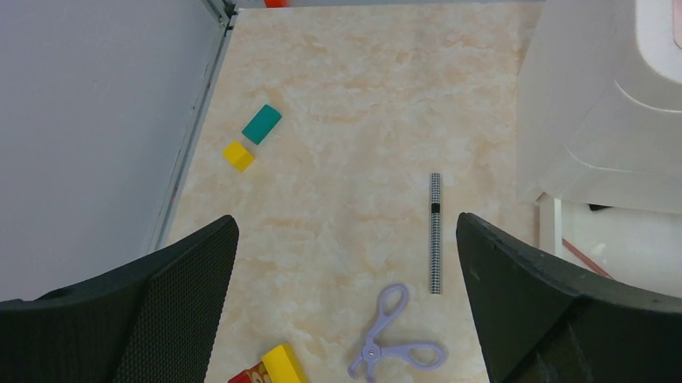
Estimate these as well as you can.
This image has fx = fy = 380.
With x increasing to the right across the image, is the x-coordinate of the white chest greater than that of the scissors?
yes
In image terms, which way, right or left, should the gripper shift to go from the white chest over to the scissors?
left
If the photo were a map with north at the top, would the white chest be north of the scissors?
yes
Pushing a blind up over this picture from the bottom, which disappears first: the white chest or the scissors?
the scissors
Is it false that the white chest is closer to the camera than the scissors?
no
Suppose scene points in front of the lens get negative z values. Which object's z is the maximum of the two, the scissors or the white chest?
the white chest
